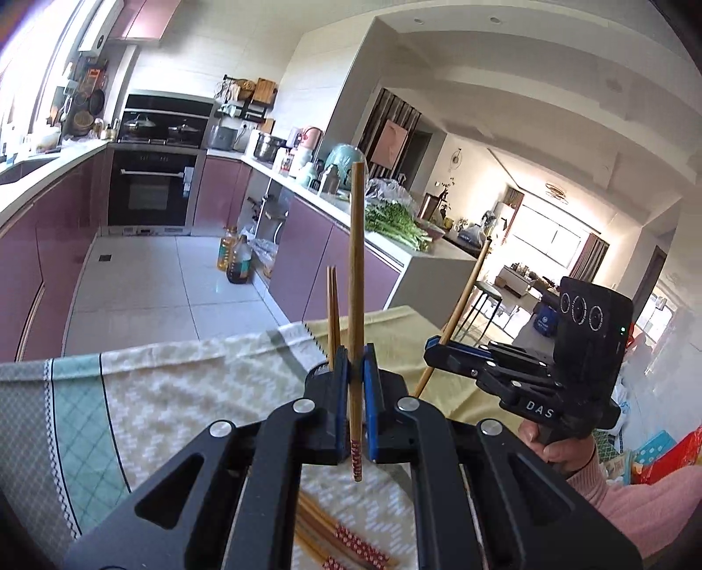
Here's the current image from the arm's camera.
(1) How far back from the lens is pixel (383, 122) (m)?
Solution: 3.177 metres
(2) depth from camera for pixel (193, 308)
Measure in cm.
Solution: 135.3 centimetres
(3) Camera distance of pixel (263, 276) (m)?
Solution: 1.684 metres
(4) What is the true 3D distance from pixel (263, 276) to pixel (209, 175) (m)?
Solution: 1.022 metres
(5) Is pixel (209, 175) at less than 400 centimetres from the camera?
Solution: yes
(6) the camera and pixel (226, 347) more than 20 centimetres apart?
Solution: yes
